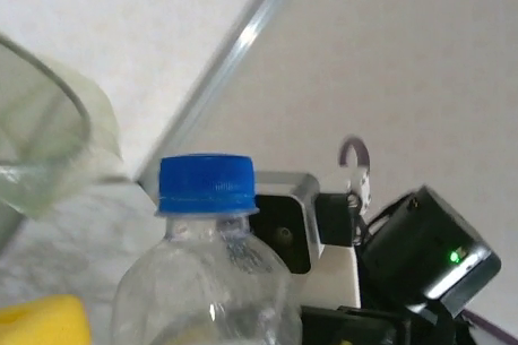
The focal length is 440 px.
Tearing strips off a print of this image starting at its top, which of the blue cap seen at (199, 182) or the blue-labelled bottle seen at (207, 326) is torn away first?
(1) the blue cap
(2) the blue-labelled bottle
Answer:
1
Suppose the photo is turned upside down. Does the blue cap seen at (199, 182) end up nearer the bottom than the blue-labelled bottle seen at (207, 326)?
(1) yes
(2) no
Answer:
1
